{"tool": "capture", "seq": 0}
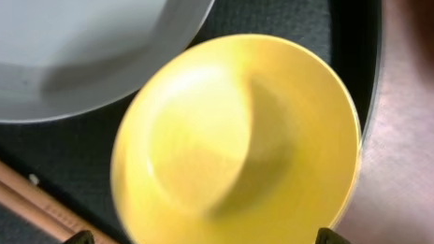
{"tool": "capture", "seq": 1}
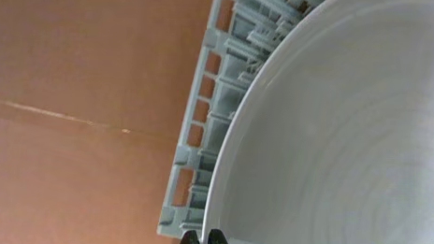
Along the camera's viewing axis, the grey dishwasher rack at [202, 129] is 47.6 cm out.
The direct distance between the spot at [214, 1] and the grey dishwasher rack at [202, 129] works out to 20.2 cm.
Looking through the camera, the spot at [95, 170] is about 51.7 cm away.
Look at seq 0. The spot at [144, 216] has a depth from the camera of 13.9 cm.
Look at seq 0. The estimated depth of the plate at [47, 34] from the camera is 14.8 cm.
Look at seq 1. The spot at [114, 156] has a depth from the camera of 53.2 cm.
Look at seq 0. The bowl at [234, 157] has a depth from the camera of 18.5 cm.
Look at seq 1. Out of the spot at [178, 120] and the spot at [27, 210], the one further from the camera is the spot at [178, 120].
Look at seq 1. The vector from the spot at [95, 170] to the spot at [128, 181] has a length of 6.3 cm.
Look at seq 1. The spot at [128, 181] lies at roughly 54.7 cm from the camera.
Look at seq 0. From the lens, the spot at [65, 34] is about 15.0 cm away.
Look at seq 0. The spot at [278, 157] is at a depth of 18.9 cm.
